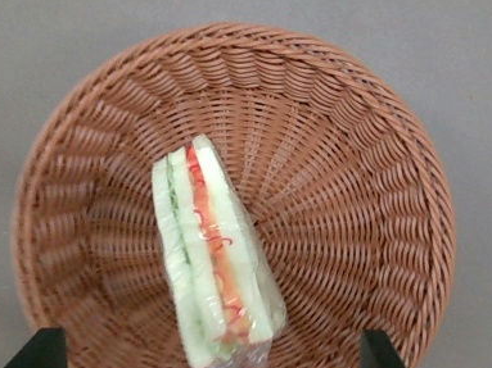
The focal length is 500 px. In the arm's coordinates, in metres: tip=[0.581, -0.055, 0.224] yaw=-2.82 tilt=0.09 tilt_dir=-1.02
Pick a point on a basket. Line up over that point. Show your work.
Basket: at (334, 168)
Going straight down, the gripper lands at: (236, 252)
Gap right in the picture ≈ 0.069 m
Gap up in the picture ≈ 0.042 m
Picture right, in the arm's axes = (cos(yaw), sin(yaw)) = (cos(-2.82), sin(-2.82)) = (-0.949, -0.316)
Picture up, in the arm's axes = (-sin(yaw), cos(yaw)) = (0.316, -0.949)
Move = gap right × picture right + gap up × picture up = 0.069 × (-0.949, -0.316) + 0.042 × (0.316, -0.949) = (-0.052, -0.062) m
Target = tip + move = (0.581, -0.055) + (-0.052, -0.062) = (0.529, -0.117) m
Distance to move = √((-0.052)² + (-0.062)²) = 0.081 m
Lined up before moving (within 0.02 m)? 0.081 ≥ 0.02, so no
